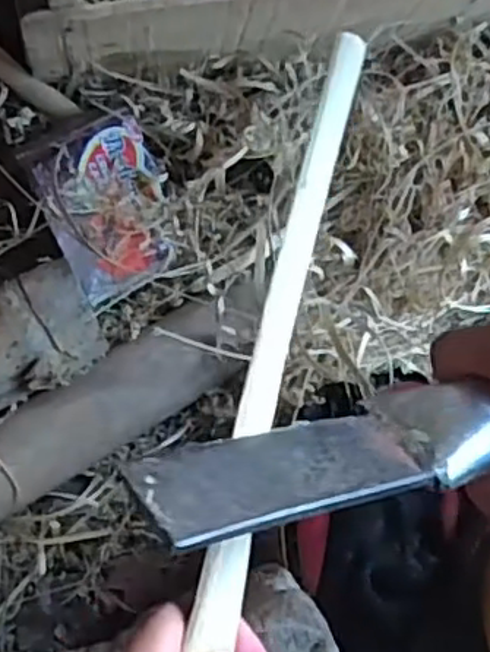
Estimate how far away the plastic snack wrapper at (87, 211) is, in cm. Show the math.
Endpoints: (68, 129), (143, 286)
Physical size ≈ 9.0 cm
Size in the image = √((143 - 68)² + (286 - 129)²) = 174 px
Focal length ≈ 830 px
Depth = focal length · physical size / size in the image = 830 · 9.0 / 174 = 42.9 cm
